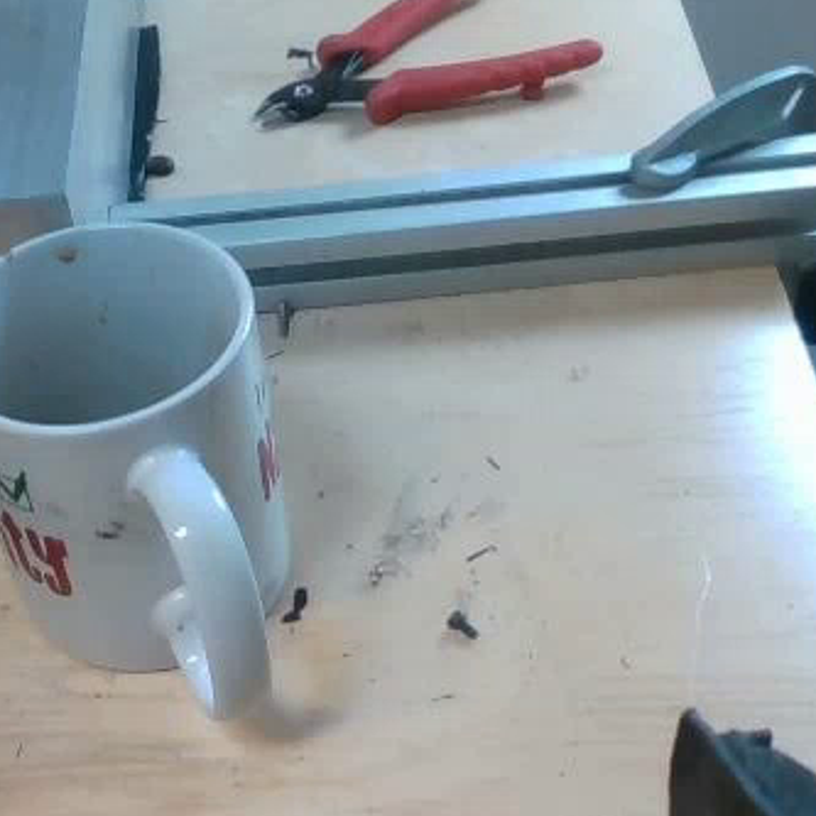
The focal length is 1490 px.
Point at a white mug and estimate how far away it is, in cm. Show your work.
Pixel: (94, 356)
Edges: (72, 228), (155, 666)
Span in pixels = √((155 − 72)² + (666 − 228)²) = 446 px
Actual span ≈ 12.3 cm
Distance = focal length × actual span ÷ span in pixels = 1490 × 12.3 ÷ 446 = 41.1 cm
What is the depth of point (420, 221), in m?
0.50
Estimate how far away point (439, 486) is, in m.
0.46
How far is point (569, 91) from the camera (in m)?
0.59
